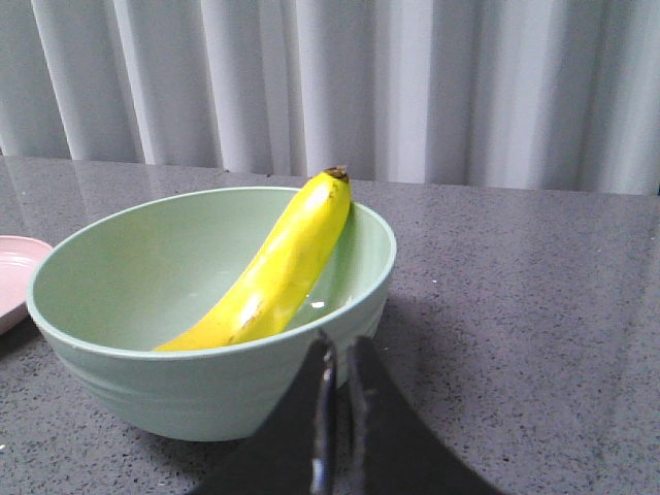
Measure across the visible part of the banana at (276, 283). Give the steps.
Real span ≈ 4.3 cm
Edges: (251, 260), (301, 306)
Apparent span = √((301 - 251)² + (306 - 260)²) = 68 px
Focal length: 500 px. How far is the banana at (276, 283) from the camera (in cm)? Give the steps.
Distance from the camera = focal length × real span / apparent span = 500 × 4.3 / 68 = 31.6 cm
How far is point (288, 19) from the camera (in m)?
0.642
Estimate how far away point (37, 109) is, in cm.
83.3
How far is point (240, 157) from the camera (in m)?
0.736
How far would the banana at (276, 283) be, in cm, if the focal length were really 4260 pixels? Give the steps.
Distance from the camera = focal length × real span / apparent span = 4260 × 4.3 / 68 = 269.4 cm
